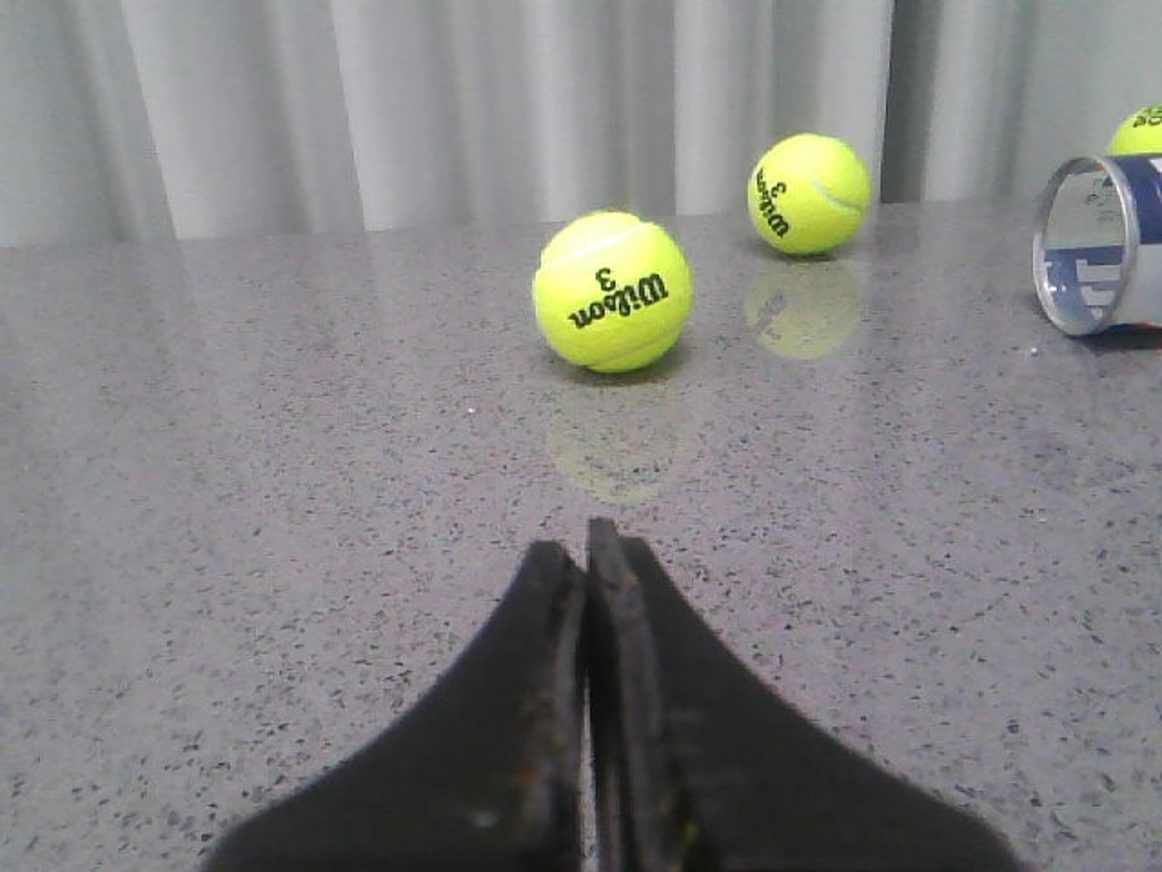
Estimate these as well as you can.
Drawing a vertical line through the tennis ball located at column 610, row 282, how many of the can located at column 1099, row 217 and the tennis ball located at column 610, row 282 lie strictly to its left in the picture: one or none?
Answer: None.
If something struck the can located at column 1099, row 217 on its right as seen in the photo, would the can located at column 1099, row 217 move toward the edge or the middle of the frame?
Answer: The middle.
